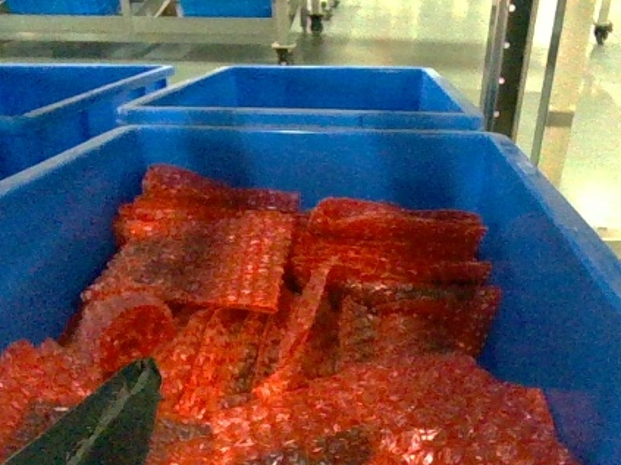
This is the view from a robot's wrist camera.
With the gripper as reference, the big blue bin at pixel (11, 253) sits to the left.
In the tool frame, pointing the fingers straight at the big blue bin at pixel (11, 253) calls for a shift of 21.0 centimetres to the left and 11.3 centimetres down.
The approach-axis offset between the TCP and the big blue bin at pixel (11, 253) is 22.4 centimetres.
